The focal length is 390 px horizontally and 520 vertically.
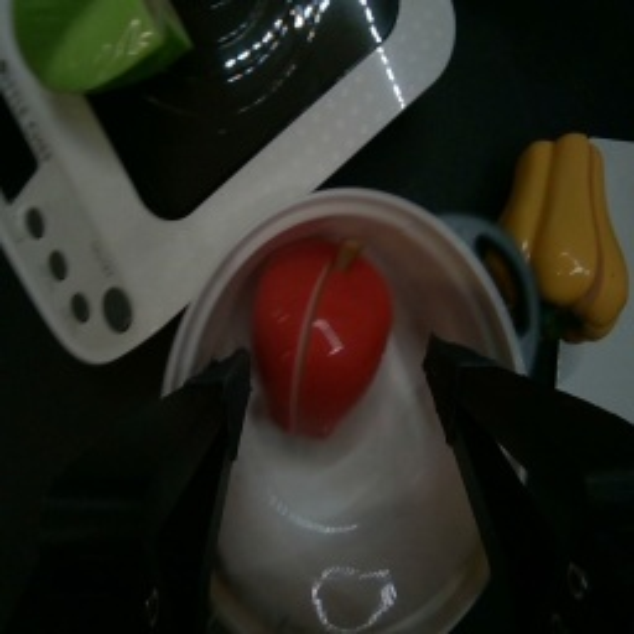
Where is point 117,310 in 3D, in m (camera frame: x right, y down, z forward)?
(-0.075, -0.001, 0.143)

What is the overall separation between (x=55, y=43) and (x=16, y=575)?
0.539 ft

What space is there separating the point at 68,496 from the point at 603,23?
25.2 centimetres

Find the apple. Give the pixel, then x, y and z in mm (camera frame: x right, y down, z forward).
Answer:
[318,333], at (0, 5, 133)

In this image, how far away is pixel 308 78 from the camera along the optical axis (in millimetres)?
143

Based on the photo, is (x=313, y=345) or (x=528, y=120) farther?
(x=528, y=120)

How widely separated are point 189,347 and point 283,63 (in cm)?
8.5

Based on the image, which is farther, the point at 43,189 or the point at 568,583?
the point at 43,189

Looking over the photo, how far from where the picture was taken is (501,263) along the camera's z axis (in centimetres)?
15.2

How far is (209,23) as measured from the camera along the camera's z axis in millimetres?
142

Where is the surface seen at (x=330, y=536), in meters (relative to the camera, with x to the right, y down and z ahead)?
(0.005, 0.068, 0.159)

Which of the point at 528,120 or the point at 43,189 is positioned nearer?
the point at 43,189

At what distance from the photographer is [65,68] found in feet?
0.39

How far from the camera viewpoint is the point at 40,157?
139 millimetres

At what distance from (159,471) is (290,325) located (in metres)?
0.06

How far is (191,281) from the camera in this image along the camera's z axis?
14.1cm

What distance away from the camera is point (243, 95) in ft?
0.47

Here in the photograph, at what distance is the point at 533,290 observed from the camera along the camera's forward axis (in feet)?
0.49
